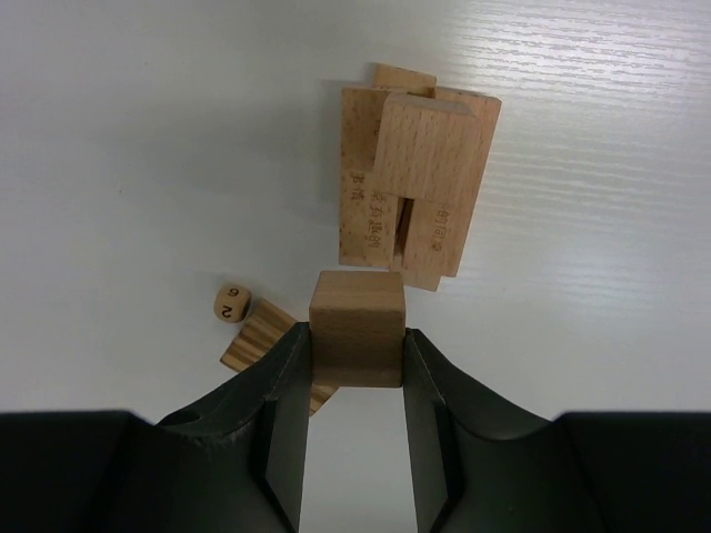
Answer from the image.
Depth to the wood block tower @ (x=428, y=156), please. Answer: About 14.0 centimeters
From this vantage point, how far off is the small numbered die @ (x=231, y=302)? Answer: About 23.1 centimeters
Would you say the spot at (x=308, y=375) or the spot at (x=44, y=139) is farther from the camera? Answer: The spot at (x=44, y=139)
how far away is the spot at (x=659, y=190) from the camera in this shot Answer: About 19.3 centimeters
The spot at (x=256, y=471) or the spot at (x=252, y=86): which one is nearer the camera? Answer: The spot at (x=256, y=471)
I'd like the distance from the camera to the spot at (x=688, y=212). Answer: About 19.6 centimeters
